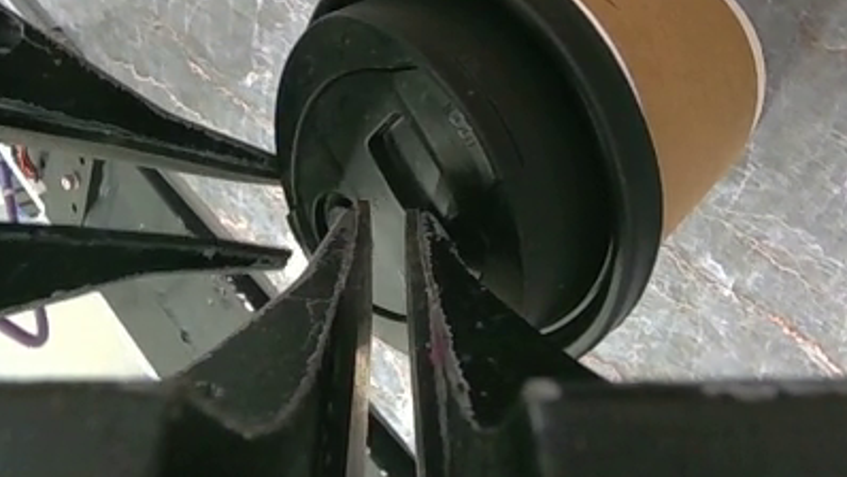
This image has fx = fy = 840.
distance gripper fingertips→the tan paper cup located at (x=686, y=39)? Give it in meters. ~0.070 meters
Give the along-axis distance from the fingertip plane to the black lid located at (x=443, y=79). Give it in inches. ~0.3 inches
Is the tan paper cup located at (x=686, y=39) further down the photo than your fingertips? no
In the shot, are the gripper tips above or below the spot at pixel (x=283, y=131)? below
